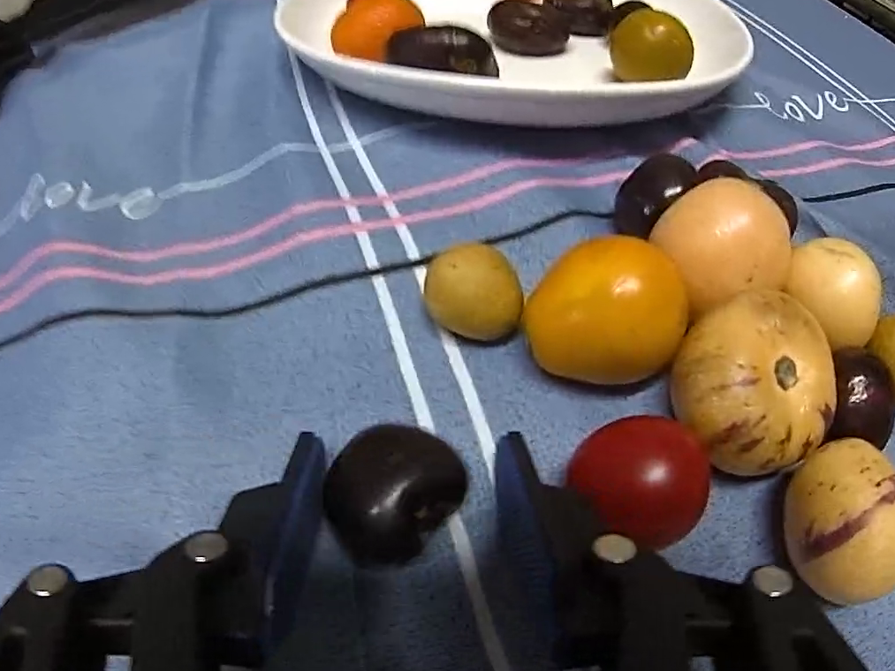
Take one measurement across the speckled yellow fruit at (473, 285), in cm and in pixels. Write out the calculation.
Real size ≈ 2.6 cm
Edge pixels: (473, 243), (473, 339)
Apparent size = 339 - 243 = 96 px
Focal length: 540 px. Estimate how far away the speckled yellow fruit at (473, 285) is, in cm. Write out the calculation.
Depth = focal length * real size / apparent size = 540 * 2.6 / 96 = 14.6 cm
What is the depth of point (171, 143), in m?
0.225
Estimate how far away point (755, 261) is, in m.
0.124
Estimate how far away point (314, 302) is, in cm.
16.1
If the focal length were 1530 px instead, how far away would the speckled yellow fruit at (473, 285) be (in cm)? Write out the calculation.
Depth = focal length * real size / apparent size = 1530 * 2.6 / 96 = 41.4 cm
